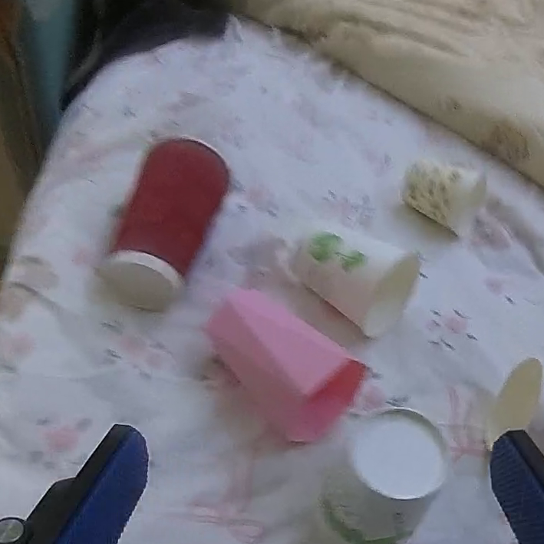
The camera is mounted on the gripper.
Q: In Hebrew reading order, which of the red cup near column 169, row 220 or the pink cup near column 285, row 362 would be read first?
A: the pink cup
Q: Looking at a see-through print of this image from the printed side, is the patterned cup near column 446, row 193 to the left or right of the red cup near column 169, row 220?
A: right
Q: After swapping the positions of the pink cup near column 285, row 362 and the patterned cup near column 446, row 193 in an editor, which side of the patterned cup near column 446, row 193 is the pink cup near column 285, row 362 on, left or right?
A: right
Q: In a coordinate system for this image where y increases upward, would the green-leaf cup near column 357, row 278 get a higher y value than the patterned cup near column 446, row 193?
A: no
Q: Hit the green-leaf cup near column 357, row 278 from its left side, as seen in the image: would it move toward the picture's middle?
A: no
